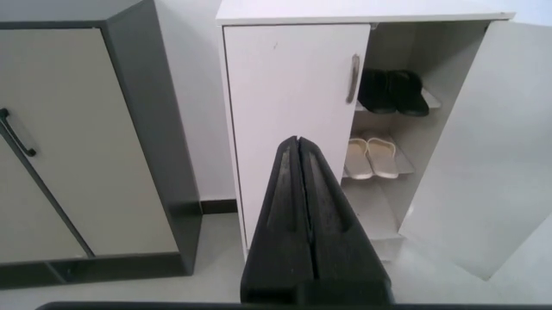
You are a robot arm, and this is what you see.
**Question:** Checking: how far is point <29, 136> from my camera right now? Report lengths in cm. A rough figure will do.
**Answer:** About 51 centimetres

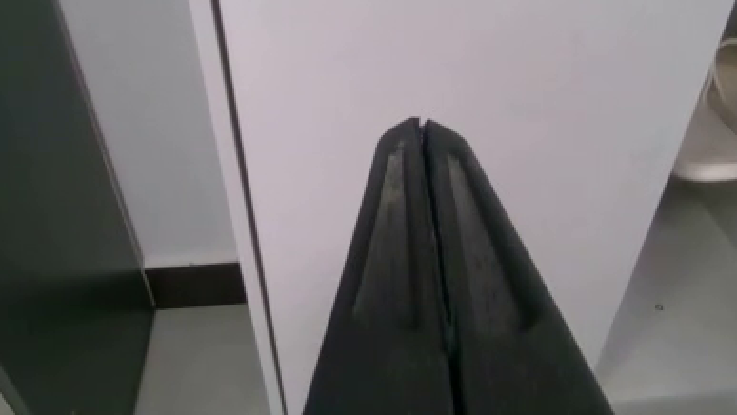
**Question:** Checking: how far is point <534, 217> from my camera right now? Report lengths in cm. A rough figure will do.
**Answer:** About 35 centimetres

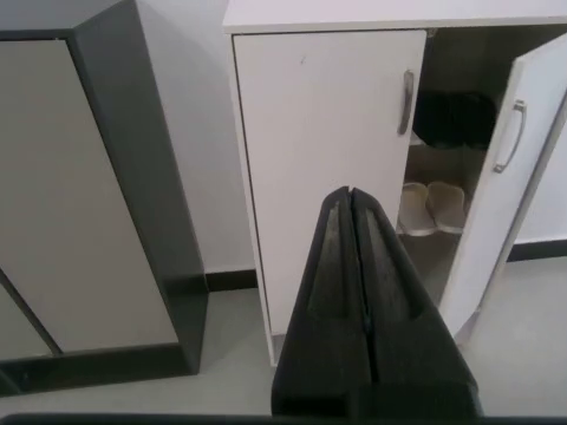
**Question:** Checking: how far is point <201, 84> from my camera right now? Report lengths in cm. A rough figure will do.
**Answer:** About 73 centimetres

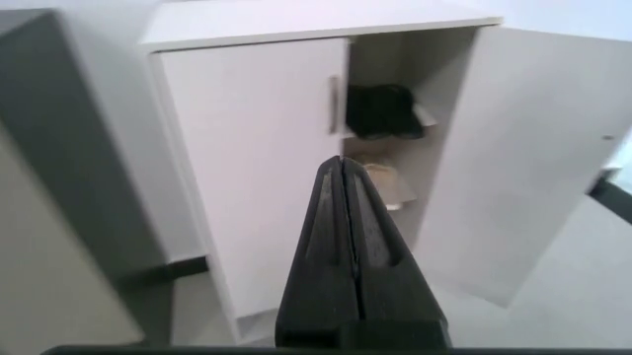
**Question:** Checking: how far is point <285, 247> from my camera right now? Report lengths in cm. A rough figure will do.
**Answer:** About 63 centimetres

